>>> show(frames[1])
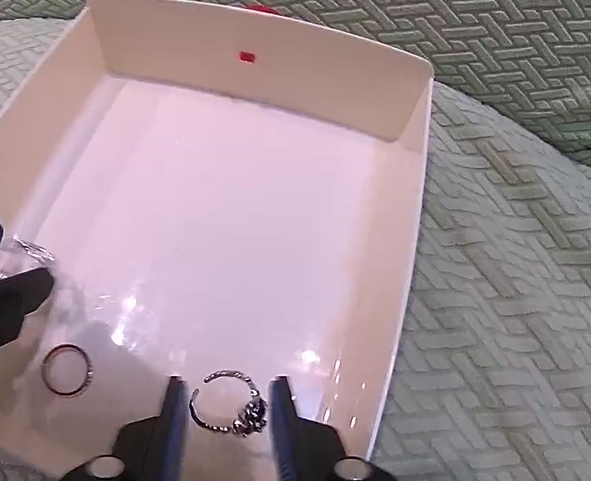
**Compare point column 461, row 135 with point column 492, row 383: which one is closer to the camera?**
Point column 492, row 383

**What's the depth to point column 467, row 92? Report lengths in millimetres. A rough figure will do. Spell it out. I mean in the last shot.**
Two hundred thirty-eight millimetres

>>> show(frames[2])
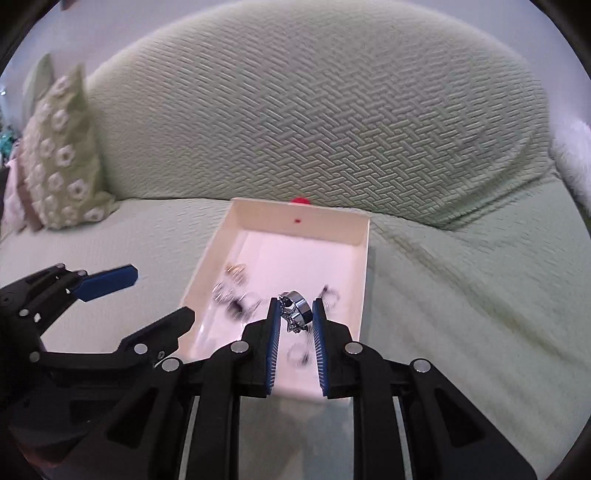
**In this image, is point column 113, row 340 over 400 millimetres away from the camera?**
Nope

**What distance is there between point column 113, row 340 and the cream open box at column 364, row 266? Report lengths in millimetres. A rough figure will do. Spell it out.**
Three hundred twenty millimetres

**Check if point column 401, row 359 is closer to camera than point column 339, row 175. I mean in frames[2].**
Yep

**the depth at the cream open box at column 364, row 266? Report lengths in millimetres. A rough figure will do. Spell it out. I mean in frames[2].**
Two hundred ten millimetres

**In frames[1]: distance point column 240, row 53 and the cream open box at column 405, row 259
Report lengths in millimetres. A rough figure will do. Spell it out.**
One hundred seventeen millimetres

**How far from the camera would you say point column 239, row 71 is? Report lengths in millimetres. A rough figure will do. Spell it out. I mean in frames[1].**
One hundred ninety-three millimetres

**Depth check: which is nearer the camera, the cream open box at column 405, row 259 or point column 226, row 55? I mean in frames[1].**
The cream open box at column 405, row 259

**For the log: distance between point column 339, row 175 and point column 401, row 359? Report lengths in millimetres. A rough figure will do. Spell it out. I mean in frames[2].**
Two hundred thirty millimetres

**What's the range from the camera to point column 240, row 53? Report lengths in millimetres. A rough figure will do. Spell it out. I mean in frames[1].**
One hundred eighty-three millimetres

